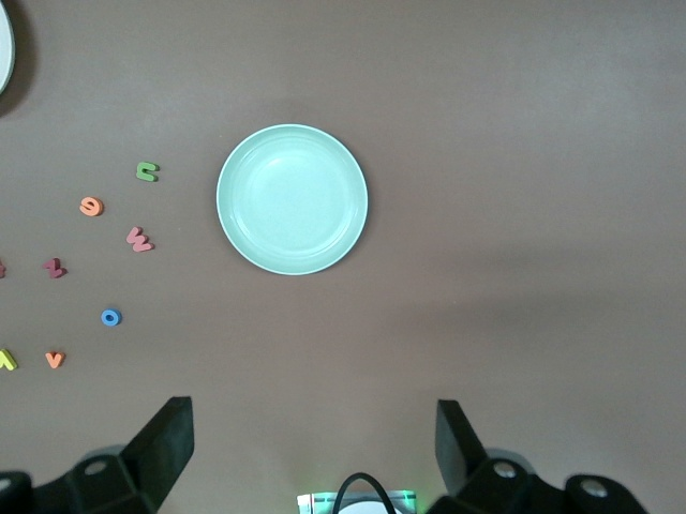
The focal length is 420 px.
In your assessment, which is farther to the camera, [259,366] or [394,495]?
[394,495]

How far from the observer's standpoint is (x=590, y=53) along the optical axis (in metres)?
0.532

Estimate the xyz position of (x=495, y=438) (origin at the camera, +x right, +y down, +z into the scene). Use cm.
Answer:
(24.1, 29.0, 66.3)

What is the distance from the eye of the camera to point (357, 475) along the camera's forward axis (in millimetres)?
676

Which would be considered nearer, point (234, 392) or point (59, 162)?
point (59, 162)

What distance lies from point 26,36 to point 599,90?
741 millimetres

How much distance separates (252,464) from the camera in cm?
67.1

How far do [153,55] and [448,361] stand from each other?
1.933ft

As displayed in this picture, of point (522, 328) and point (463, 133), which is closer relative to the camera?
point (463, 133)

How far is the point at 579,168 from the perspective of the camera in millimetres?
566

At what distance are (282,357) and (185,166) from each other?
30.7 cm

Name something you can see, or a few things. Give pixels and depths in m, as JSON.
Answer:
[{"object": "pale green plate", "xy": [292, 199], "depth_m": 0.566}]

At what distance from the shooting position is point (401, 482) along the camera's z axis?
682 millimetres

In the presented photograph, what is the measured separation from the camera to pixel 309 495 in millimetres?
686

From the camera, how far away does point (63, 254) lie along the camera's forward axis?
58.6 cm

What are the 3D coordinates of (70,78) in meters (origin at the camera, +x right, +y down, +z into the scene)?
(-0.357, -0.233, 0.532)

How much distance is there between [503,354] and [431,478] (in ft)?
0.796

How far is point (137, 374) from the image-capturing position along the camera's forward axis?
63.2 cm
